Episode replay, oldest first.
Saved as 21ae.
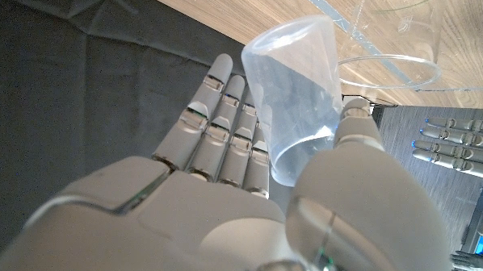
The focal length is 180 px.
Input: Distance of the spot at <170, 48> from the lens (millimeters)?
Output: It's roughly 444mm from the lens.
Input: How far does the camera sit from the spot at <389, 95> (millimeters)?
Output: The camera is 639mm from the spot at <389, 95>.
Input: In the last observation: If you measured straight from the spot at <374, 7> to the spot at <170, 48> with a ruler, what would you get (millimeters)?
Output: It comes to 406mm.
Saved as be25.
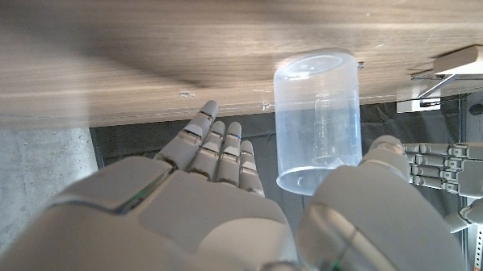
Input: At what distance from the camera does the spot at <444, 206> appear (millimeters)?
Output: About 809mm.
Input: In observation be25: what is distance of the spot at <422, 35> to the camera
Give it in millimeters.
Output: 114mm or so.
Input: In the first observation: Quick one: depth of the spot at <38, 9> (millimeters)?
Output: About 347mm.
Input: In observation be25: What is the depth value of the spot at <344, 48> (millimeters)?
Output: Its depth is about 127mm.
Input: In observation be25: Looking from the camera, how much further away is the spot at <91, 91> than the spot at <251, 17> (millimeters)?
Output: It's 103mm farther away.
